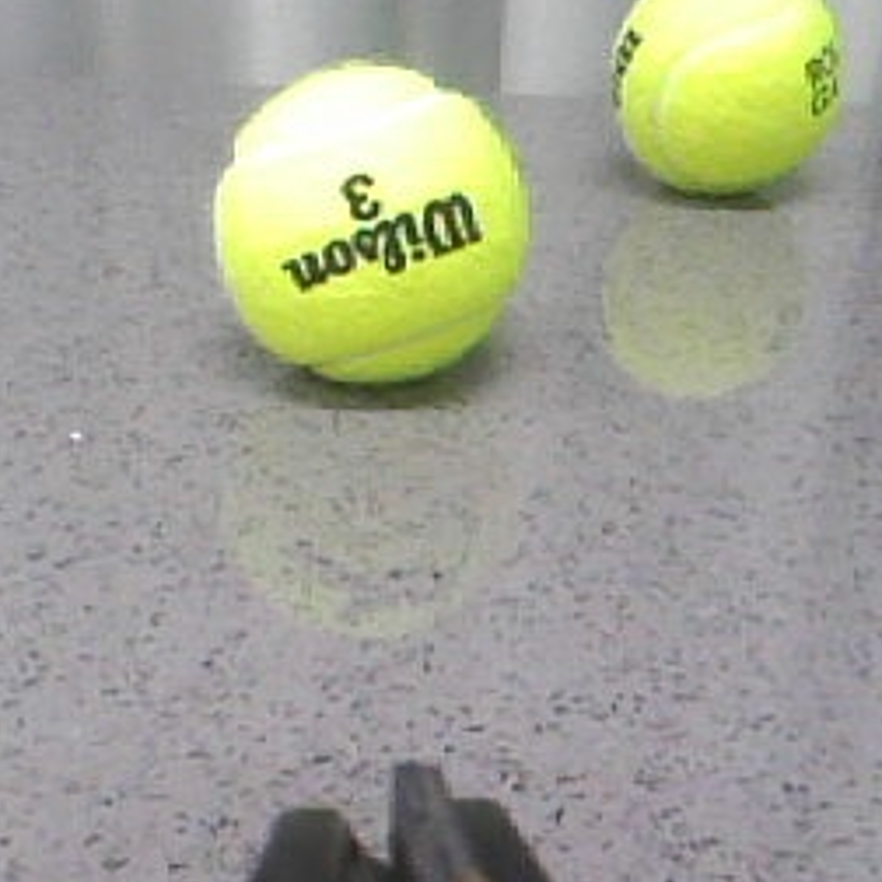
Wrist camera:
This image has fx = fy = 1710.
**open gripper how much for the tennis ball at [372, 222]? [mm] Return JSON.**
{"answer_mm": 67}

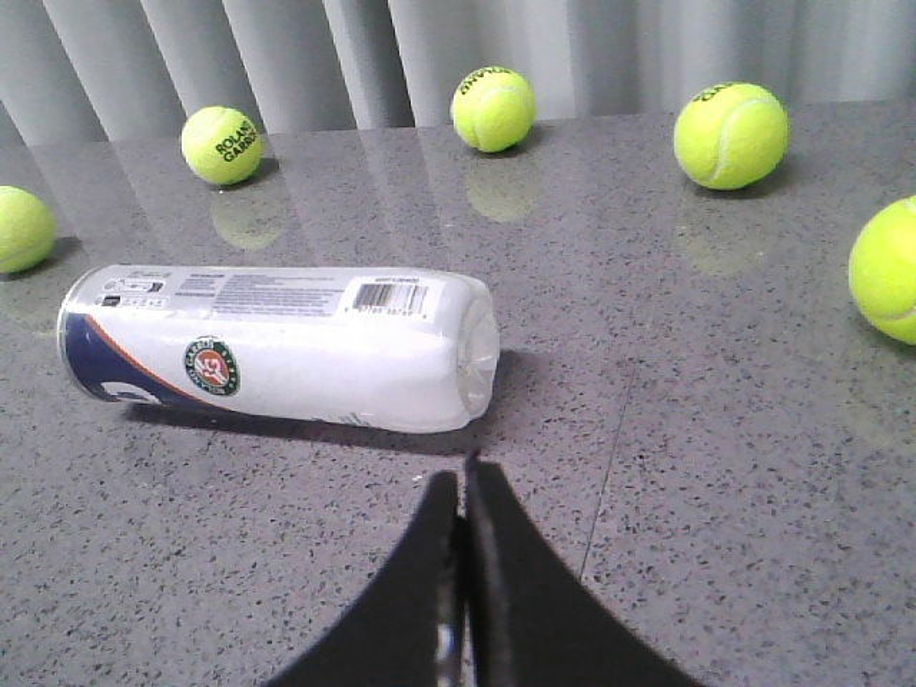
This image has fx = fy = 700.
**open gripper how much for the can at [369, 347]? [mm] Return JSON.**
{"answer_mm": 67}

